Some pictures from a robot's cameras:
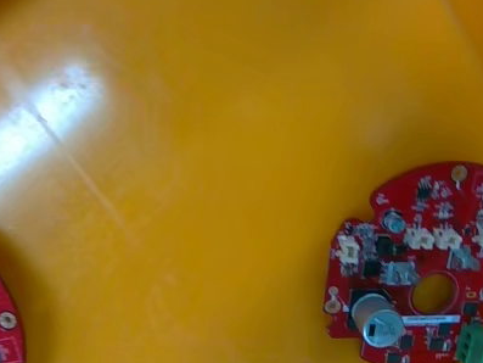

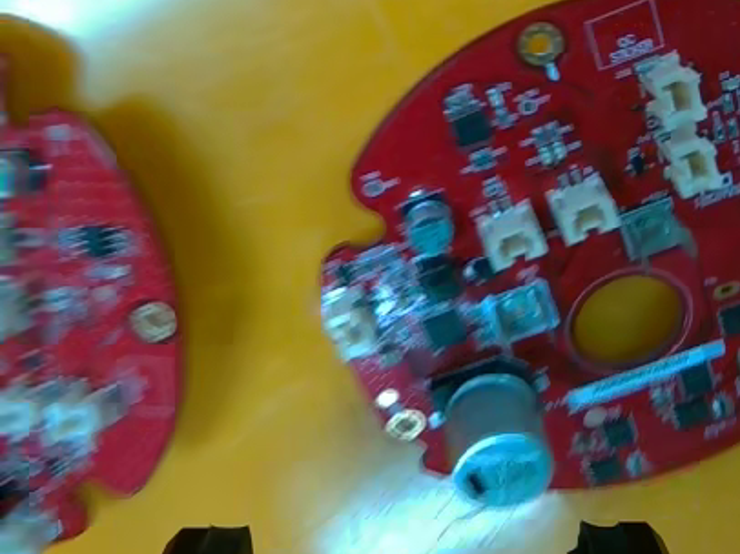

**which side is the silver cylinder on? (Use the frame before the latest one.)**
right

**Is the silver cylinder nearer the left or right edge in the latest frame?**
right

